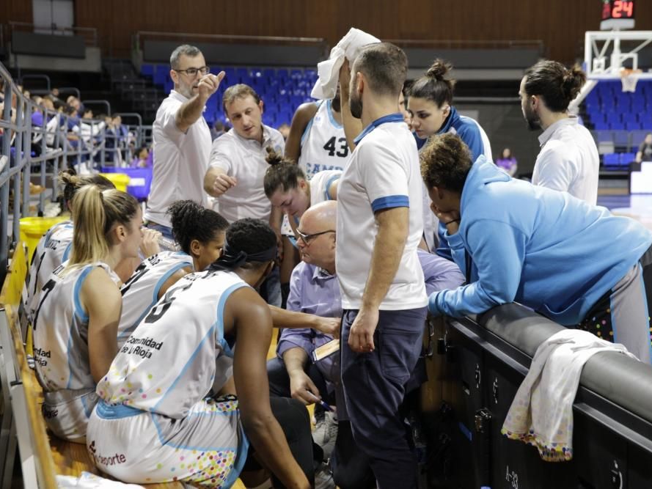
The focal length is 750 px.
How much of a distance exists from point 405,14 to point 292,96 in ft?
14.7

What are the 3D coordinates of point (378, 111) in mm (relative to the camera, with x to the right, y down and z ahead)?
(161, -411, 2326)

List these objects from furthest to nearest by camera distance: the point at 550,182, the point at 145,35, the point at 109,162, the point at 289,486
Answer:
the point at 145,35 > the point at 109,162 > the point at 550,182 > the point at 289,486

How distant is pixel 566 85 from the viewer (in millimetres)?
3332

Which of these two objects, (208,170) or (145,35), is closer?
(208,170)

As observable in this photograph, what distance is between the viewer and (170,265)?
9.08 ft

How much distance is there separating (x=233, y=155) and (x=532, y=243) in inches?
80.5

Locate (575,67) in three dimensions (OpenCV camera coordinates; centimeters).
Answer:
(112, -79, 337)

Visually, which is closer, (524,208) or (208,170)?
(524,208)

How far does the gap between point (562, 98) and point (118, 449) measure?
239 centimetres

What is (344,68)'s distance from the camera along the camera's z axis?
289 centimetres

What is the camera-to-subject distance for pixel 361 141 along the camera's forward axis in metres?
2.28

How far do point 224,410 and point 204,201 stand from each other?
5.99 ft

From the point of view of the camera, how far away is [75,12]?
21.2 m

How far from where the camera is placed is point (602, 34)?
684 inches

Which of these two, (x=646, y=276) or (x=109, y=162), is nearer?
(x=646, y=276)

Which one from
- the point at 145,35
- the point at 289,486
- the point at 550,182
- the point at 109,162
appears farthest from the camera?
the point at 145,35

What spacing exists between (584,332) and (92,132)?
32.5ft

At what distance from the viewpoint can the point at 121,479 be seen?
2.16 metres

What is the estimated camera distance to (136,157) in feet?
51.9

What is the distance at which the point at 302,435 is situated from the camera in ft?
8.34

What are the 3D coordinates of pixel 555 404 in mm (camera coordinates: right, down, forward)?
(553, 385, 1813)

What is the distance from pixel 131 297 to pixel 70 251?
0.36 metres
